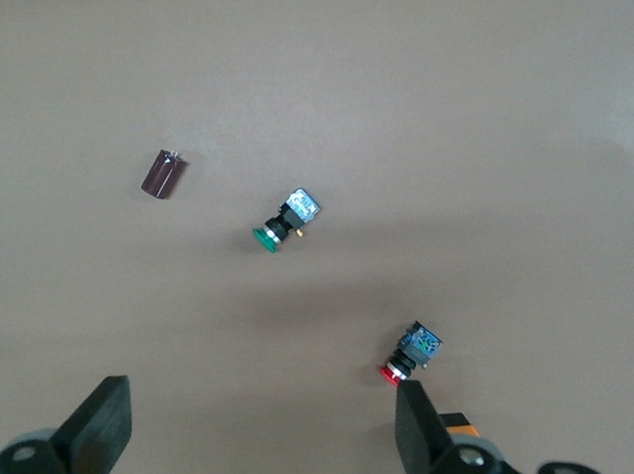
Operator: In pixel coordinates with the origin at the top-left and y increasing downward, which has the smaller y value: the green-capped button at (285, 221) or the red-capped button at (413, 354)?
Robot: the green-capped button
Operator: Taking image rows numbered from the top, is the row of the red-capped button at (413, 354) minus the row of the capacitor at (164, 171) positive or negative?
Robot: positive
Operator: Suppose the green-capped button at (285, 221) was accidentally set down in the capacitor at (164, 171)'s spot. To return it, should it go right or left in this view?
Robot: right
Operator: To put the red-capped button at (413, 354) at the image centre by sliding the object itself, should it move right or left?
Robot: left
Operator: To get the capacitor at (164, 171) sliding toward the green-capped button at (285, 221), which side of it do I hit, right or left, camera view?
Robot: left
